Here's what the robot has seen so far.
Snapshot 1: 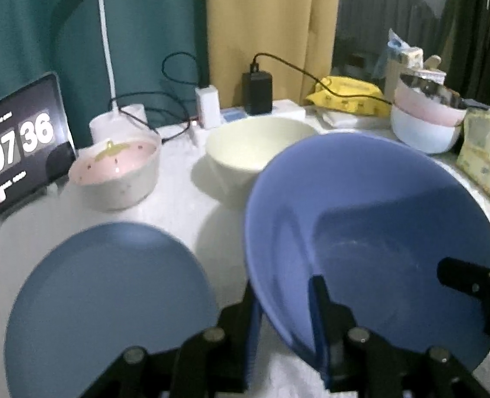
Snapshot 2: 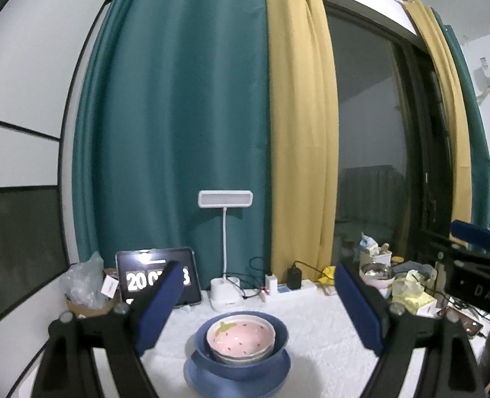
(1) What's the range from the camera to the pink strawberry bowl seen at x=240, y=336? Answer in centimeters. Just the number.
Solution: 36.9
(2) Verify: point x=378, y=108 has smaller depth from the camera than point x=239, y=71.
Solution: no
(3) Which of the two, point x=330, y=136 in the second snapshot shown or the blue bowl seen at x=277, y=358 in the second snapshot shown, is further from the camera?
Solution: point x=330, y=136 in the second snapshot shown
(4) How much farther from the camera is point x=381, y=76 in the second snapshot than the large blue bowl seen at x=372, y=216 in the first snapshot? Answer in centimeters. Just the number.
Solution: 90.5
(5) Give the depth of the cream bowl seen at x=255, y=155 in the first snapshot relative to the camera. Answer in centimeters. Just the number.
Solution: 31.7
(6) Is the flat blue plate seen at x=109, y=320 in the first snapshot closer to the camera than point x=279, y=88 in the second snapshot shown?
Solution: yes
